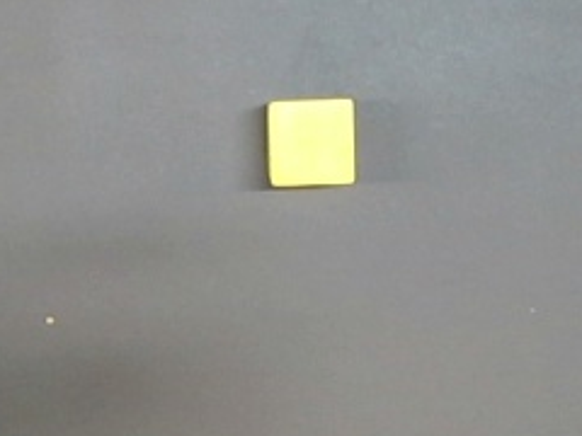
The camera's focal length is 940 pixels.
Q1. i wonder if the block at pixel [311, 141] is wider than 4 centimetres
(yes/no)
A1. Yes

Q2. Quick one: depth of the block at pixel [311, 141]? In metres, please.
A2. 0.556

